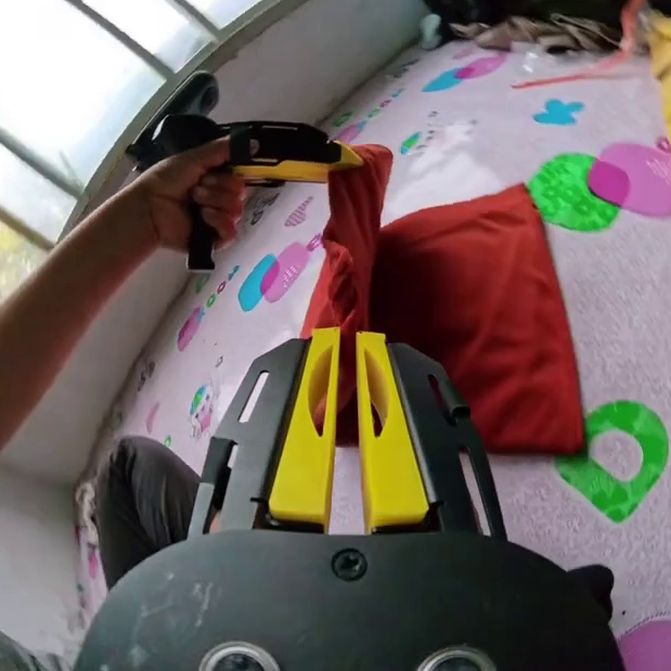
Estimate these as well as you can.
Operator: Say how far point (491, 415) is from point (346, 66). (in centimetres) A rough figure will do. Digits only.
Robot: 117
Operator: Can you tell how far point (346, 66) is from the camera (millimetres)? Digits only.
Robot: 806
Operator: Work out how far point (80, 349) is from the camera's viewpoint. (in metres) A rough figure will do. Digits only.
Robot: 0.93
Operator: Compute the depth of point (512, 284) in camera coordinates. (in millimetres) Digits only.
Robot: 243
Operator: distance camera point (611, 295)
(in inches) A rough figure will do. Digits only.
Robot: 8
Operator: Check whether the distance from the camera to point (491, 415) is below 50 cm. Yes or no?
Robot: yes
